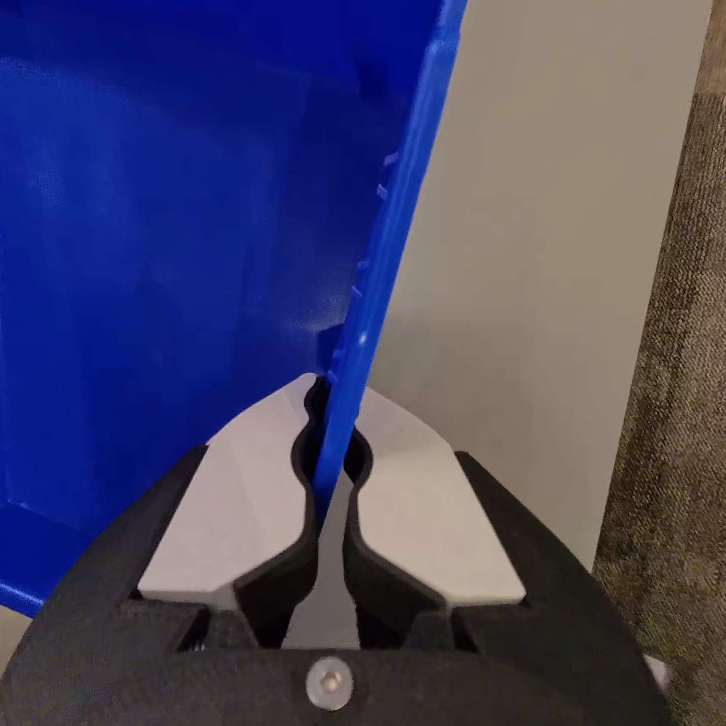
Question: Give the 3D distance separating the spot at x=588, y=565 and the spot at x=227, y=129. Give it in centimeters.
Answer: 26.0 cm.

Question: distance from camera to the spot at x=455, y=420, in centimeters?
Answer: 23.0 cm.

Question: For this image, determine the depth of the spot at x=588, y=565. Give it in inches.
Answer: 7.8 in.

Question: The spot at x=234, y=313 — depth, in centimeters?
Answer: 18.0 cm.

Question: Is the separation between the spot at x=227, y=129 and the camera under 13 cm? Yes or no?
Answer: No.

